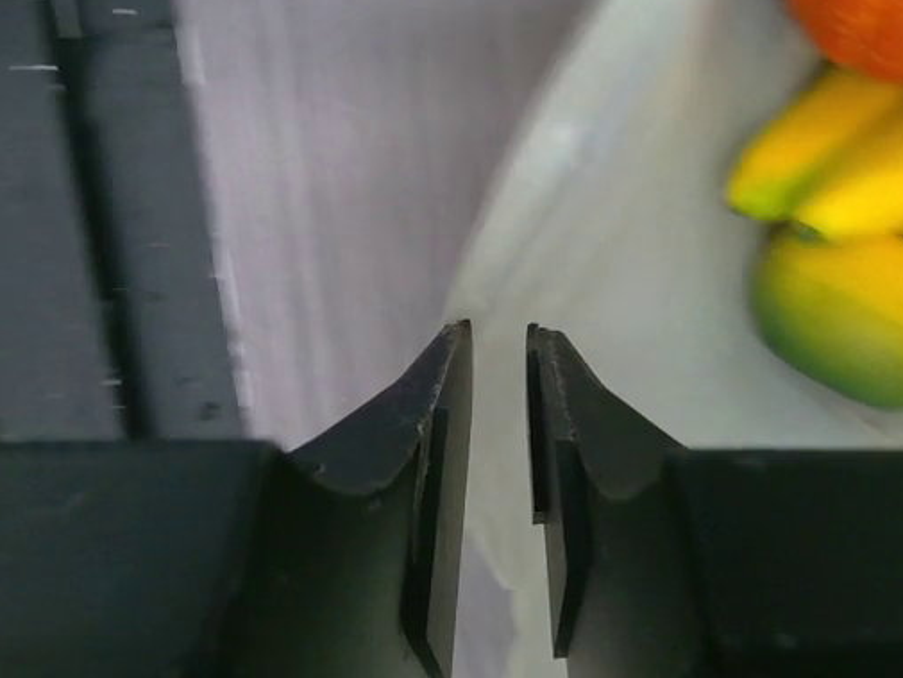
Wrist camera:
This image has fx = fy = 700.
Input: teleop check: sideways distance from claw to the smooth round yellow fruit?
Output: 12.5 cm to the right
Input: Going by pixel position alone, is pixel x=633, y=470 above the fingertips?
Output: no
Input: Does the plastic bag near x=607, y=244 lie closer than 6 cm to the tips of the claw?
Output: no
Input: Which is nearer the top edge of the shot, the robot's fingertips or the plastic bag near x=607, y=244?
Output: the plastic bag near x=607, y=244
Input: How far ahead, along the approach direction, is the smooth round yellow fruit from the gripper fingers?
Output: 5.6 cm
